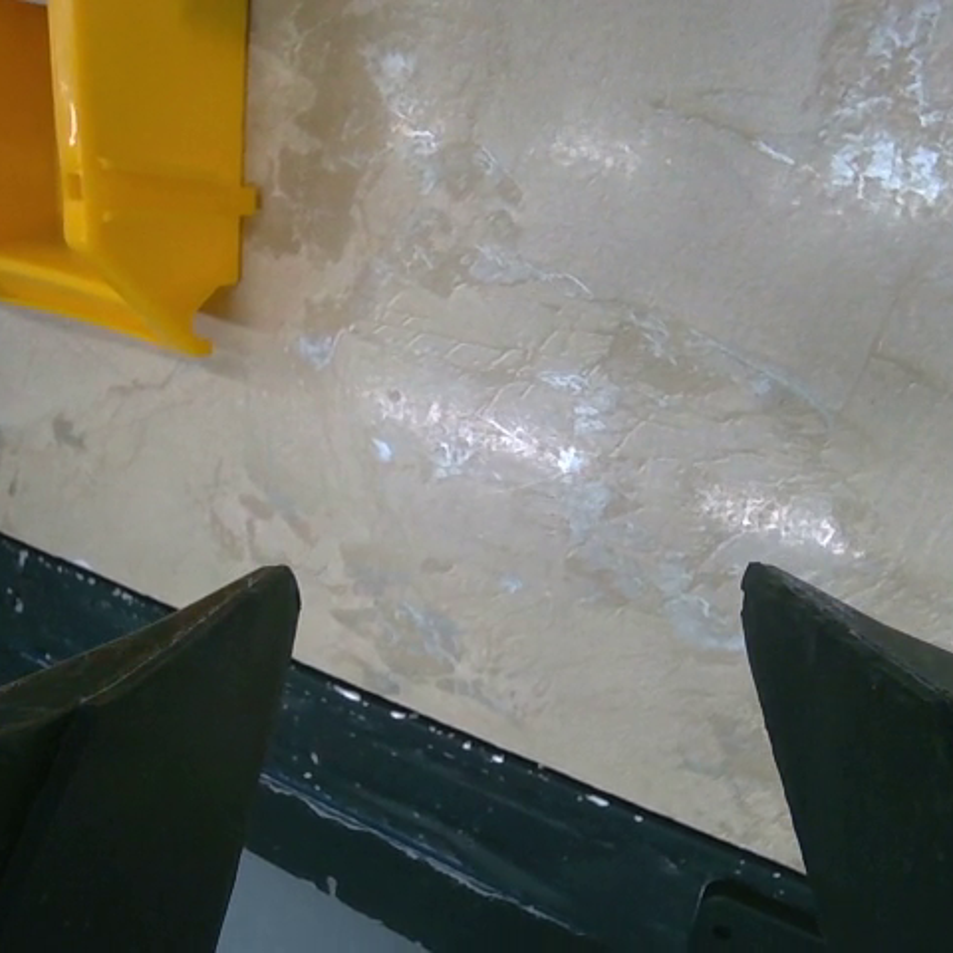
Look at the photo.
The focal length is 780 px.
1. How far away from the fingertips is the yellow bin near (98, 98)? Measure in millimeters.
around 193 millimeters
